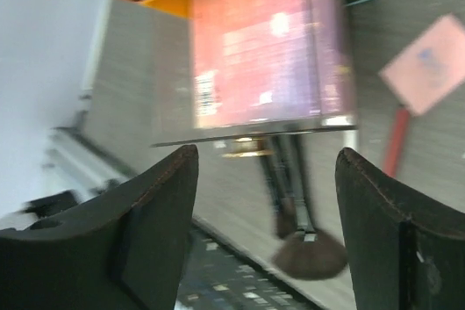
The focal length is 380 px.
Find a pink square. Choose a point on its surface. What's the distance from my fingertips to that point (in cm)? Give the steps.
Where the fingertips would meet: at (264, 155), depth ~ 14.9 cm
Pink square: at (445, 55), depth ~ 30.9 cm
Forward = object depth - fingertip depth = 30.9 - 14.9 = 16.0 cm
Right of the fingertips ~ 14.5 cm
Down from the fingertips ~ -6.2 cm
Straight-line distance = sqrt(forward**2 + right**2 + down**2) = sqrt(16.0**2 + 14.5**2 + (-6.2)**2) = 22.5 cm
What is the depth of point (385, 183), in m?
0.10
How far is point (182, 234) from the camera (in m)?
0.13
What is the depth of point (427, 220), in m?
0.08
